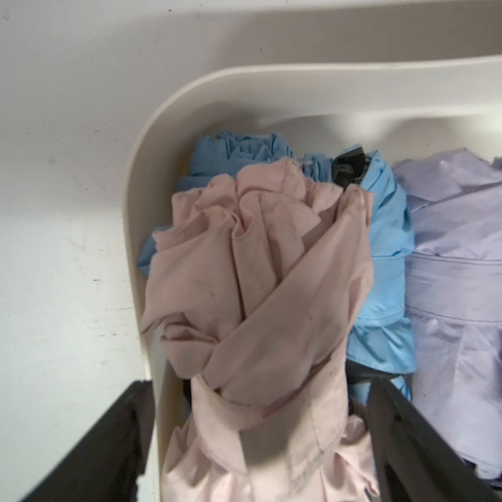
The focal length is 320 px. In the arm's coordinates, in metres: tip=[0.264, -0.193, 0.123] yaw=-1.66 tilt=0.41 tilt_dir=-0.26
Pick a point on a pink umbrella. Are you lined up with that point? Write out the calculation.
Pink umbrella: at (255, 290)
Spot straight below the gripper: (261, 389)
Error right in the picture ≈ -0.001 m
Error up in the picture ≈ 0.028 m
Picture right, in the arm's axes = (cos(yaw), sin(yaw)) = (cos(-1.66), sin(-1.66)) = (-0.089, -0.996)
Picture up, in the arm's axes = (-sin(yaw), cos(yaw)) = (0.996, -0.089)
Move = error right · picture right + error up · picture up = -0.001 · (-0.089, -0.996) + 0.028 · (0.996, -0.089) = (0.028, -0.001) m
New position = tip + move = (0.264, -0.193) + (0.028, -0.001) = (0.292, -0.194) m
Distance to move = √(0.028² + (-0.001)²) = 0.028 m
Lined up (within 0.02 m)? 0.028 ≥ 0.02, so no
